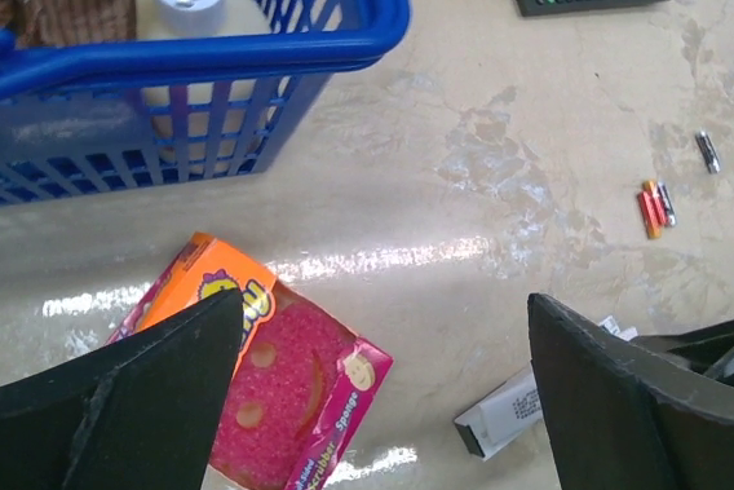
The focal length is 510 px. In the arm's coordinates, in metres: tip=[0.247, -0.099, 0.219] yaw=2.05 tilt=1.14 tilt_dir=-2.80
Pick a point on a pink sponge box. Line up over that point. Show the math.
Pink sponge box: at (306, 380)
Going straight down, the gripper lands at: (312, 331)
Error right in the picture ~ -0.001 m
Error up in the picture ~ -0.029 m
Picture right, in the arm's axes = (cos(yaw), sin(yaw)) = (cos(2.05), sin(2.05)) = (-0.461, 0.887)
Picture up, in the arm's axes = (-sin(yaw), cos(yaw)) = (-0.887, -0.461)
Move = error right * picture right + error up * picture up = -0.001 * (-0.461, 0.887) + (-0.029) * (-0.887, -0.461) = (0.026, 0.012) m
New position = tip + move = (0.247, -0.099) + (0.026, 0.012) = (0.273, -0.087) m
Length of the move = sqrt(0.026**2 + 0.012**2) = 0.029 m
Lined up before moving (within 0.02 m)? 0.029 >= 0.02, so no
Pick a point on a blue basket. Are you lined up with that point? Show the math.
Blue basket: at (74, 128)
Going straight down, the gripper lands at: (312, 331)
Error right in the picture ~ -0.113 m
Error up in the picture ~ 0.075 m
Picture right, in the arm's axes = (cos(yaw), sin(yaw)) = (cos(2.05), sin(2.05)) = (-0.461, 0.887)
Picture up, in the arm's axes = (-sin(yaw), cos(yaw)) = (-0.887, -0.461)
Move = error right * picture right + error up * picture up = -0.113 * (-0.461, 0.887) + 0.075 * (-0.887, -0.461) = (-0.014, -0.135) m
New position = tip + move = (0.247, -0.099) + (-0.014, -0.135) = (0.233, -0.234) m
Length of the move = sqrt((-0.014)**2 + (-0.135)**2) = 0.136 m
Lined up (within 0.02 m)? 0.136 >= 0.02, so no
